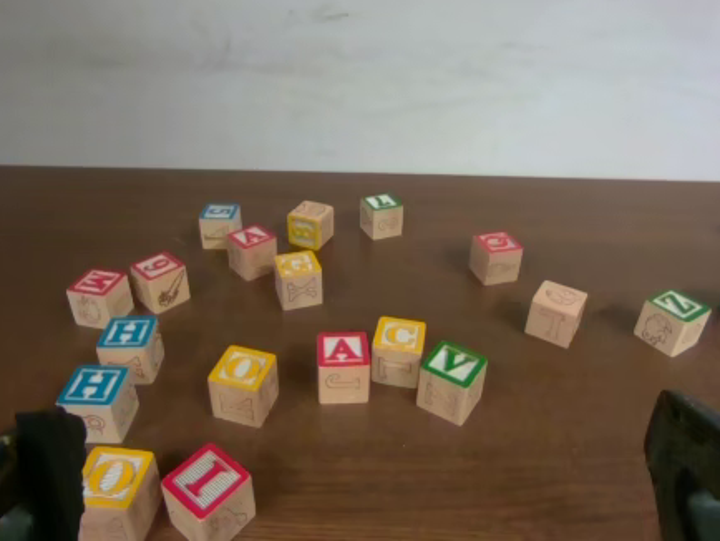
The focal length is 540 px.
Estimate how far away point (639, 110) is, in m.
0.578
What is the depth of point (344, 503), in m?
0.268
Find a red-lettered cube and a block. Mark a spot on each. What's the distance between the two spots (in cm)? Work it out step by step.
Red-lettered cube: at (100, 294), depth ≈ 36.4 cm
Block: at (243, 377), depth ≈ 29.9 cm
Gap across the image ≈ 11.7 cm
Depth gap = 36.4 − 29.9 = 6.5 cm
Distance = √(gap across the image² + depth gap²) = √(11.7² + 6.5²) = 13.4 cm
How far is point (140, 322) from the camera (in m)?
0.337
